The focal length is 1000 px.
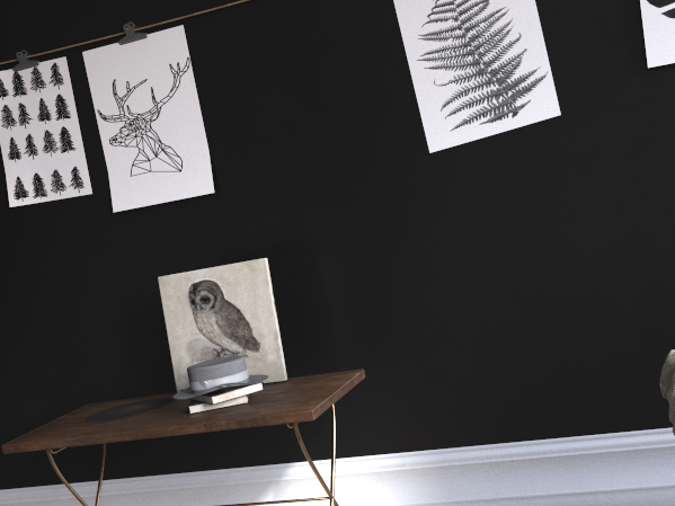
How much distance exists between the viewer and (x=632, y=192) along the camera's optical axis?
11.1ft

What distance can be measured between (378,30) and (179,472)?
1.92 meters

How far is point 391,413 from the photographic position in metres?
3.74

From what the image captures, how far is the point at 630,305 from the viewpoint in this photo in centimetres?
344

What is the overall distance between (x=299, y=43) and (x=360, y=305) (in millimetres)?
989

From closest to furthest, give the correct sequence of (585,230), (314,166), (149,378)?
(585,230) → (314,166) → (149,378)

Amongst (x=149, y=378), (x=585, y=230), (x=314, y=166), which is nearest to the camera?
(x=585, y=230)

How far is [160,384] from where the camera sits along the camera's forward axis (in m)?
4.03

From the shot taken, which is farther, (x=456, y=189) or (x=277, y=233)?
(x=277, y=233)

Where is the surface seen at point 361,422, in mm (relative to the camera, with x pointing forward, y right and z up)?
(3785, 90, -644)

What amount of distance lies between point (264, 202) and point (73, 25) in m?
1.06

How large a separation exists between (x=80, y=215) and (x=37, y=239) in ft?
0.78

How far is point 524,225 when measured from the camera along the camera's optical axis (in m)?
3.51

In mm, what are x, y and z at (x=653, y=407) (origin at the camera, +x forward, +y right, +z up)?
(3451, 1077, -529)

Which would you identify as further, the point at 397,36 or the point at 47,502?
the point at 47,502

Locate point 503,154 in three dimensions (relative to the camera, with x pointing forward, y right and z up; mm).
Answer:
(3506, 571, 337)

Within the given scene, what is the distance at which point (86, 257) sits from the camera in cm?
407

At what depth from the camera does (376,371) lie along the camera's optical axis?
147 inches

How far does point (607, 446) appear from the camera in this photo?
11.5 feet

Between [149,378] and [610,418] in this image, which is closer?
[610,418]

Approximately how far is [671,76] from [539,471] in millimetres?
1422

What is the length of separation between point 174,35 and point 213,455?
1.66 metres

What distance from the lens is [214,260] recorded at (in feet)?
12.8
